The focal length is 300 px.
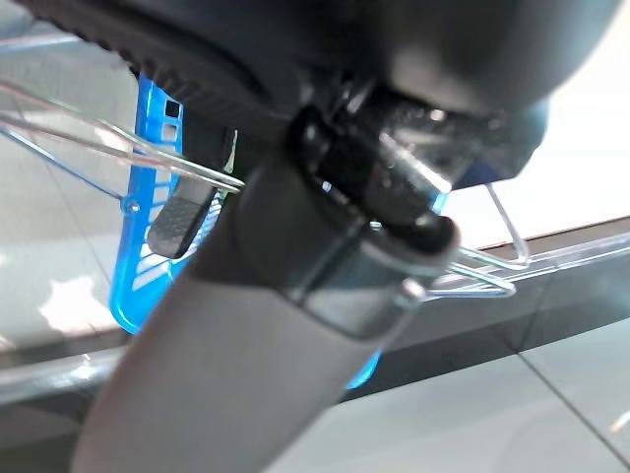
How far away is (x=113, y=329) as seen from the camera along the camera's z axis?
59.9 centimetres

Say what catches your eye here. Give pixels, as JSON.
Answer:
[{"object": "wire handle", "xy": [119, 149]}]
